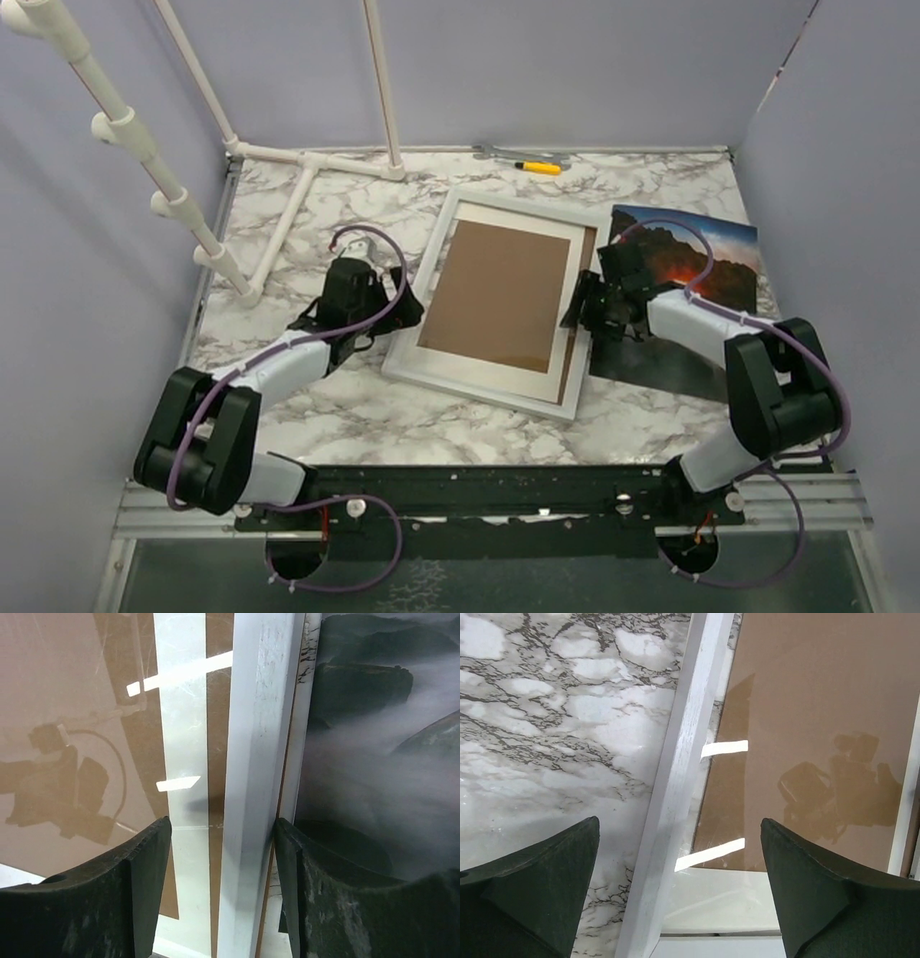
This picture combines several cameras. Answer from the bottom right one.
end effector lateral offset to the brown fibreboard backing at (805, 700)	0.10 metres to the right.
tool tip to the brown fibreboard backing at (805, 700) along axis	0.13 metres.
